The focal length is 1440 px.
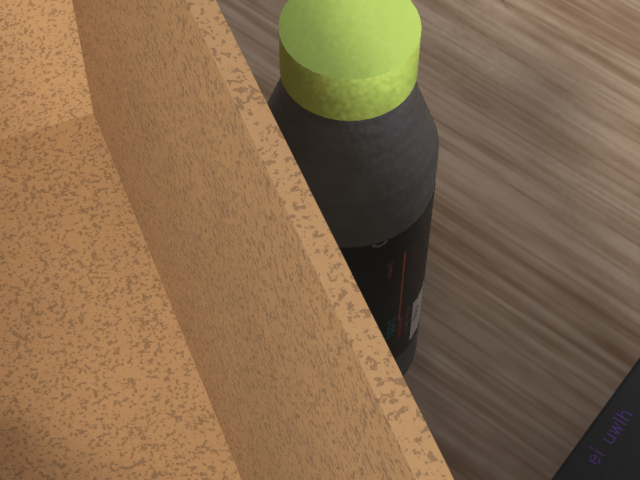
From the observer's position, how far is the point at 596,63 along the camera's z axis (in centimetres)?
46.3

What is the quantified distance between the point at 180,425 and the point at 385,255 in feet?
0.276

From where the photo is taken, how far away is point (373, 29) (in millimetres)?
301

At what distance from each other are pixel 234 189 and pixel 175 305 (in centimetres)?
14.6

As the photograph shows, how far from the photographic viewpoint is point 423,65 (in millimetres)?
462

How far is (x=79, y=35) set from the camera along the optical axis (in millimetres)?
416

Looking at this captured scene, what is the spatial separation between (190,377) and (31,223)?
7.1 cm

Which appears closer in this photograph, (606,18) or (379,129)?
(379,129)

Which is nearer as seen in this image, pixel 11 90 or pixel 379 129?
pixel 379 129

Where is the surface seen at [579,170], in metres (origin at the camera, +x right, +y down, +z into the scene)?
(0.079, -0.021, 0.438)

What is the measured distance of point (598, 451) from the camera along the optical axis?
0.985 ft

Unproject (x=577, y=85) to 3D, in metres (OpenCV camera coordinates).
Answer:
(0.082, -0.049, 0.457)

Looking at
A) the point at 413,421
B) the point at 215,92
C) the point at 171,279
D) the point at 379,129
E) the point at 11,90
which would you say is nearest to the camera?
the point at 413,421

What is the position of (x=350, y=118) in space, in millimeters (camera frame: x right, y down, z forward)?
(6, -26, 303)

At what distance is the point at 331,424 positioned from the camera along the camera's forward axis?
235 millimetres

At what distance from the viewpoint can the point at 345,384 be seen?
21.5cm

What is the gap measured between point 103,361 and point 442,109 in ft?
0.445

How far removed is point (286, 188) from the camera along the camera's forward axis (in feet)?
0.719

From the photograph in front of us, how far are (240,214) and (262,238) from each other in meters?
0.014

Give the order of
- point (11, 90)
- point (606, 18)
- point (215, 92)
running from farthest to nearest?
1. point (606, 18)
2. point (11, 90)
3. point (215, 92)

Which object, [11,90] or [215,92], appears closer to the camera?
[215,92]

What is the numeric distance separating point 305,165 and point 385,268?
39 mm

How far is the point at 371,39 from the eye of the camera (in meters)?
0.299
